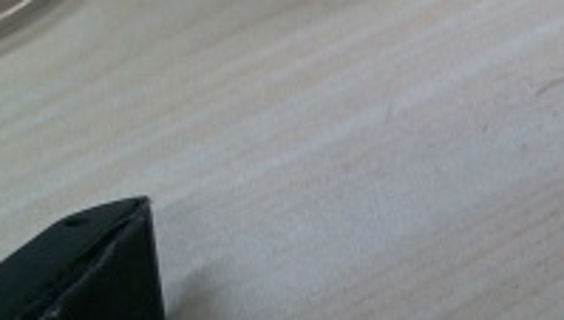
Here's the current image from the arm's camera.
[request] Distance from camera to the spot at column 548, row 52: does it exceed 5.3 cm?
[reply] yes
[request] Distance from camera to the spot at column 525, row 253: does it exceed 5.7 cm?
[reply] yes
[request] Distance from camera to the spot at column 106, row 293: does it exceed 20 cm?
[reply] no
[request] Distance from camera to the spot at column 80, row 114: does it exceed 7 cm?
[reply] yes
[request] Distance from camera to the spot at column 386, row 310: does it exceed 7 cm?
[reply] yes
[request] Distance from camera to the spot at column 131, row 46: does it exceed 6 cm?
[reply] yes
